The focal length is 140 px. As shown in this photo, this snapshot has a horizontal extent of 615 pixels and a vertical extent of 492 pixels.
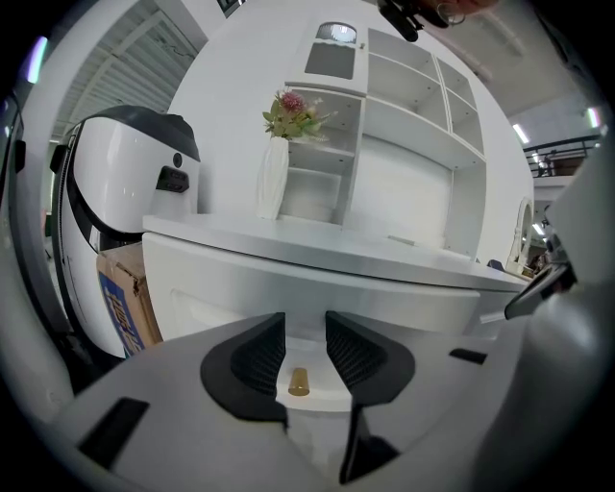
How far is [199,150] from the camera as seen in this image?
63.0 cm

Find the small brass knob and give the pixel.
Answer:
[299,381]

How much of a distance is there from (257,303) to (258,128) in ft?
2.743

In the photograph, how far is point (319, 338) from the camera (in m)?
0.113

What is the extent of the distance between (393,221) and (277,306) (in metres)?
0.750

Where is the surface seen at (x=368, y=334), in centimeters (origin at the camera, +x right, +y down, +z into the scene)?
(3.4, 5.0, 6.9)

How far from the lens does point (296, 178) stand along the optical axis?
2.154 feet

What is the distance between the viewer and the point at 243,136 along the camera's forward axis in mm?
611

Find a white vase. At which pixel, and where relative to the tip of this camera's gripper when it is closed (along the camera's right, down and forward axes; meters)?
[274,178], offset (-0.088, -0.215, 0.217)

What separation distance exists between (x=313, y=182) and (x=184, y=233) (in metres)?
0.636

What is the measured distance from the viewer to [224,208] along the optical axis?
677mm

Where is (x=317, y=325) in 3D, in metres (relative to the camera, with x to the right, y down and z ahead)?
(0.008, 0.065, 0.109)

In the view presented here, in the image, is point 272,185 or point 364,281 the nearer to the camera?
point 364,281

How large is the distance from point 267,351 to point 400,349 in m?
0.082

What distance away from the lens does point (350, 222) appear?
0.680 m

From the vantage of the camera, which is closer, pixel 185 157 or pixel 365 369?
pixel 365 369

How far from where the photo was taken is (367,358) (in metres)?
0.062

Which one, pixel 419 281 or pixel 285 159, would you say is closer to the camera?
pixel 419 281

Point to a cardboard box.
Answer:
(120,303)

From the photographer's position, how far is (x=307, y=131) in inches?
13.52
